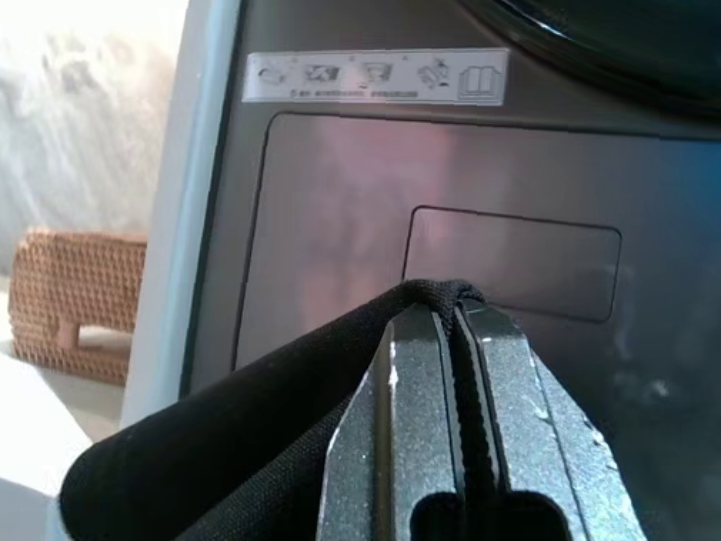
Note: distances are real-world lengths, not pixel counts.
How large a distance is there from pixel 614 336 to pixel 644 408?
0.110 ft

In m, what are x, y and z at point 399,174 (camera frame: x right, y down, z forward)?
(0.019, -0.047, 0.275)

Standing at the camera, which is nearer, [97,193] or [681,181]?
[681,181]

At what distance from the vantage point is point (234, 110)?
0.31 m

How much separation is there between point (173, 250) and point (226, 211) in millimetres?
35

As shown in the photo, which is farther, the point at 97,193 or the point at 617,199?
the point at 97,193

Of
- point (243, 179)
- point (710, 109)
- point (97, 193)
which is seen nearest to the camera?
point (710, 109)

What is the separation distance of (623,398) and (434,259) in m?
0.10

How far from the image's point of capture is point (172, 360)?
1.036 feet

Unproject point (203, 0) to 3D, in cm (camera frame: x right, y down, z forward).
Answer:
(-8.8, -15.1, 31.4)

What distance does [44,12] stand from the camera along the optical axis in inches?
44.72

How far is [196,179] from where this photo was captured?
1.022 feet

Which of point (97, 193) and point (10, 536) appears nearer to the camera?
point (10, 536)

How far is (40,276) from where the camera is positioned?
54.8 cm

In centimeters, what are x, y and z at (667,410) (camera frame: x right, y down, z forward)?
(13.1, 6.0, 23.4)

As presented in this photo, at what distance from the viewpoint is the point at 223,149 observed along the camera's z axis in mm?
314

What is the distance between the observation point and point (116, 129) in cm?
107.8

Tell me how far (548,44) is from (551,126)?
1.40 inches

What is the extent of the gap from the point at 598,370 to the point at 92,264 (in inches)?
18.40

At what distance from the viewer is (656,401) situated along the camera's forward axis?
0.24 meters

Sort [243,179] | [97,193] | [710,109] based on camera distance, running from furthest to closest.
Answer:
1. [97,193]
2. [243,179]
3. [710,109]

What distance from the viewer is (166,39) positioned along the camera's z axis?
1036mm

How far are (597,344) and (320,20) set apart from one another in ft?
0.70
